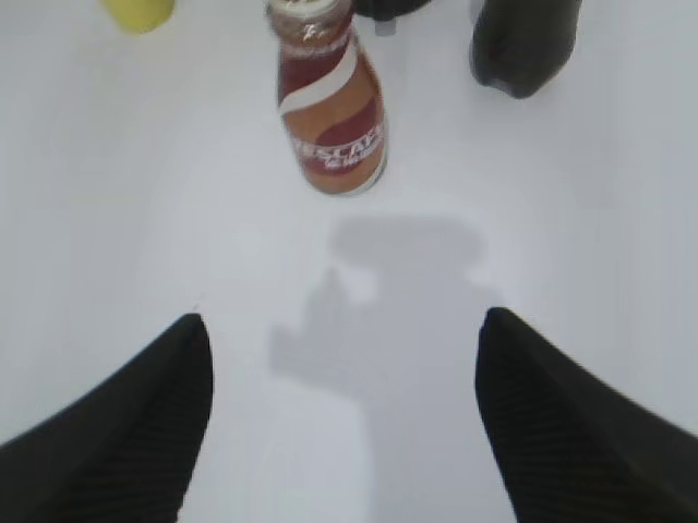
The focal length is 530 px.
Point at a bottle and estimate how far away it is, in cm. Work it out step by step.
Position in the image: (521, 46)
Edge pixels: (471, 49), (573, 49)
Span in pixels = 573 - 471 = 102 px
True span ~ 6.1 cm
Distance from the camera = focal length * true span / span in pixels = 530 * 6.1 / 102 = 31.7 cm
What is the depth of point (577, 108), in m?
0.347
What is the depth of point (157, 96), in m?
0.393
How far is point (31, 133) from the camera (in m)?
0.392
